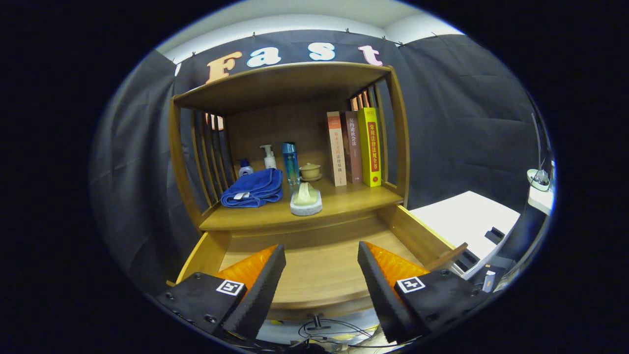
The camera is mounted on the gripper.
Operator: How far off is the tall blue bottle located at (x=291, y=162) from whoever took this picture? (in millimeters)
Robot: approx. 617 mm
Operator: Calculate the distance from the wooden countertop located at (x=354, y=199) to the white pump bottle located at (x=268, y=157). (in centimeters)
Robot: approx. 39.1 cm
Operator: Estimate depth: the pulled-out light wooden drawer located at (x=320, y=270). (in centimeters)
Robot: approx. 32.7 cm
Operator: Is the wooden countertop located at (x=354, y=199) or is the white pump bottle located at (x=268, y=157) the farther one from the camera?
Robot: the white pump bottle
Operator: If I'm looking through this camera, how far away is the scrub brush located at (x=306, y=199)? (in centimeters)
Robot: approx. 36.3 cm
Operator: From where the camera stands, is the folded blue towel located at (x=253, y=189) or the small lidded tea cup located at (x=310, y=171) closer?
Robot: the folded blue towel
